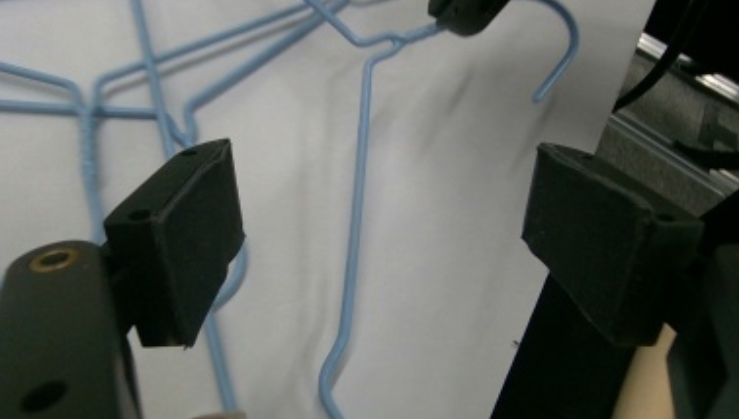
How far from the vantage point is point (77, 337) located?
56 mm

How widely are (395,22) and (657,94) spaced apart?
1.36 m

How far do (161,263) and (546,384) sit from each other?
9.47 inches

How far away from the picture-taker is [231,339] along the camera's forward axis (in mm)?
173

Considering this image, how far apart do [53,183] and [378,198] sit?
5.82 inches

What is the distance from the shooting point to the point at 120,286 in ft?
0.24

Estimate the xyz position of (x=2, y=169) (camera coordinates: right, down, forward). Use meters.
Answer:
(-0.159, -0.017, 0.179)

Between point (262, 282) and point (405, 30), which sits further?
point (405, 30)

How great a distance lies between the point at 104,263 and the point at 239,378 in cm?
11.0

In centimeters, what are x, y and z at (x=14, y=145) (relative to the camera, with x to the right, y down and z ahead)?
(-15.9, -2.8, 18.5)

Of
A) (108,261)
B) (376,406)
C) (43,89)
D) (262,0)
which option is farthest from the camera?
(262,0)

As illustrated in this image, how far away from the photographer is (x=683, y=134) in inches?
49.59

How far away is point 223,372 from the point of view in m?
0.17

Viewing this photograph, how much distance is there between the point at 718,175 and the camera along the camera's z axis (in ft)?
4.06

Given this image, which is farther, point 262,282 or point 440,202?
point 440,202

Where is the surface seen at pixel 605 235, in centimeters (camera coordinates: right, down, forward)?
(4.6, 0.5, 8.4)

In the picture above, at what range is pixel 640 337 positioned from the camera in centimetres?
8.2

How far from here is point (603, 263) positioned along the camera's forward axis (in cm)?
8.5

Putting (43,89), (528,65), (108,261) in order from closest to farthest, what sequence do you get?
(108,261) → (43,89) → (528,65)

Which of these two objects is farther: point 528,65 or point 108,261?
point 528,65

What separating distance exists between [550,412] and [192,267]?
0.23 m

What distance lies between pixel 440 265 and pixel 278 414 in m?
0.10

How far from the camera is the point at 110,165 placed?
191 mm
